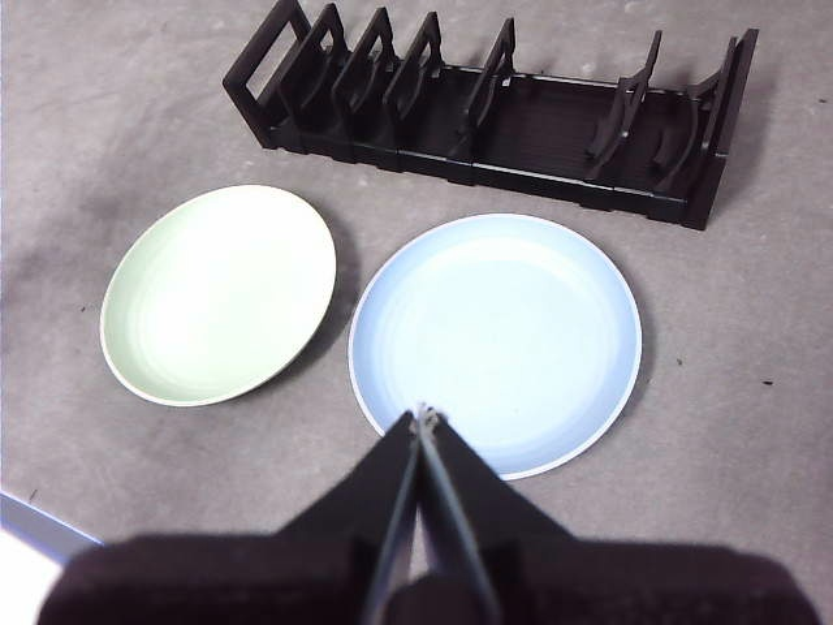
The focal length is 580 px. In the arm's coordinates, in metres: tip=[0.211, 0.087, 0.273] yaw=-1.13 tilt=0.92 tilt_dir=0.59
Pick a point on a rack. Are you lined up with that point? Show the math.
Rack: at (634, 146)
Where the gripper would land if lowered vertically: (503, 573)
Gap right in the image ≈ 0.122 m
Gap up in the image ≈ 0.301 m
Image right, in the arm's axes = (cos(yaw), sin(yaw)) = (cos(-1.13), sin(-1.13)) = (0.427, -0.904)
Image up, in the arm's axes = (-sin(yaw), cos(yaw)) = (0.904, 0.427)
Move = gap right · image right + gap up · image up = 0.122 · (0.427, -0.904) + 0.301 · (0.904, 0.427) = (0.324, 0.018) m
Target = tip + move = (0.211, 0.087) + (0.324, 0.018) = (0.535, 0.105) m
Distance to move = √(0.324² + 0.018²) = 0.324 m
Lined up (within 0.02 m)? 0.324 ≥ 0.02, so no
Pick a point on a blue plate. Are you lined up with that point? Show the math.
Blue plate: at (499, 322)
Where the gripper would land if lowered vertically: (503, 573)
Gap right in the image ≈ 0.008 m
Gap up in the image ≈ 0.167 m
Image right, in the arm's axes = (cos(yaw), sin(yaw)) = (cos(-1.13), sin(-1.13)) = (0.427, -0.904)
Image up, in the arm's axes = (-sin(yaw), cos(yaw)) = (0.904, 0.427)
Move = gap right · image right + gap up · image up = 0.008 · (0.427, -0.904) + 0.167 · (0.904, 0.427) = (0.154, 0.064) m
Target = tip + move = (0.211, 0.087) + (0.154, 0.064) = (0.365, 0.151) m
Distance to move = √(0.154² + 0.064²) = 0.167 m
Lined up (within 0.02 m)? 0.167 ≥ 0.02, so no
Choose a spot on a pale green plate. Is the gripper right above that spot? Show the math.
Pale green plate: at (218, 296)
Where the gripper would land if lowered vertically: (503, 573)
Gap right in the image ≈ -0.225 m
Gap up in the image ≈ 0.215 m
Image right, in the arm's axes = (cos(yaw), sin(yaw)) = (cos(-1.13), sin(-1.13)) = (0.427, -0.904)
Image up, in the arm's axes = (-sin(yaw), cos(yaw)) = (0.904, 0.427)
Move = gap right · image right + gap up · image up = -0.225 · (0.427, -0.904) + 0.215 · (0.904, 0.427) = (0.098, 0.295) m
Target = tip + move = (0.211, 0.087) + (0.098, 0.295) = (0.309, 0.382) m
Distance to move = √(0.098² + 0.295²) = 0.311 m
Lined up (within 0.02 m)? 0.311 ≥ 0.02, so no
